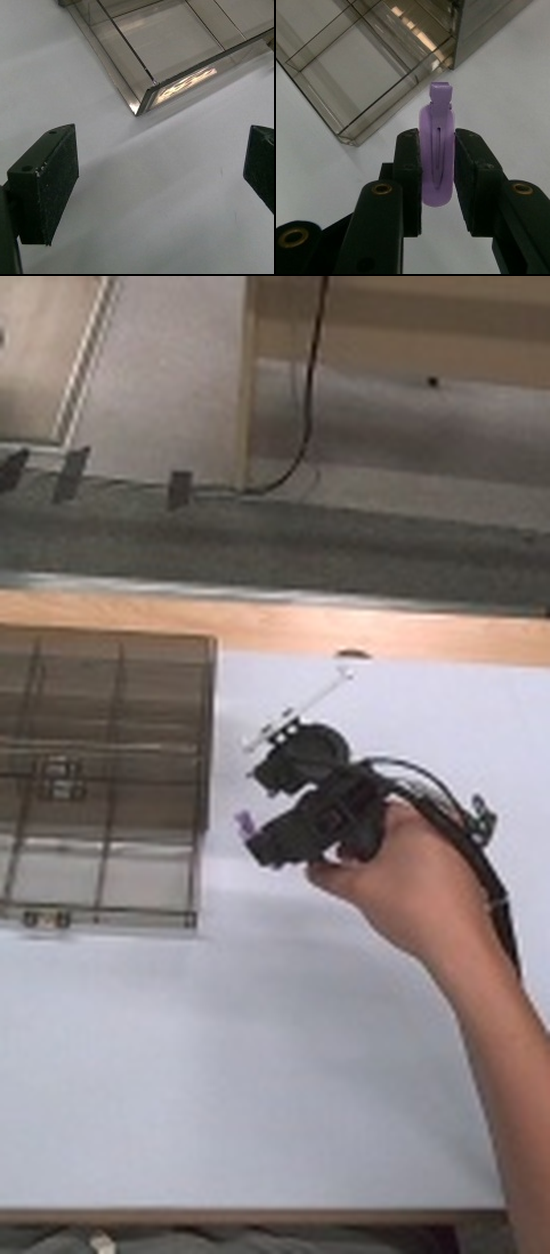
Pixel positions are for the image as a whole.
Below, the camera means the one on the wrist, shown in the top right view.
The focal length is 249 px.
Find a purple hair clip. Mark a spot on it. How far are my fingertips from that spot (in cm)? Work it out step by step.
Where the fingertips would meet: pixel (436, 151), depth ~ 11.2 cm
Purple hair clip: pixel (436, 154), depth ~ 9.8 cm
Forward = object depth - fingertip depth = 9.8 - 11.2 = -1.4 cm
Right of the fingertips ~ -0.1 cm
Down from the fingertips ~ 0.1 cm
Total distance = sqrt(forward**2 + right**2 + down**2) = sqrt((-1.4)**2 + (-0.1)**2 + 0.1**2) = 1.4 cm
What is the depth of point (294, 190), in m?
0.183
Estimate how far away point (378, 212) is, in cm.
6.2
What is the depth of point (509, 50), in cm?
18.3
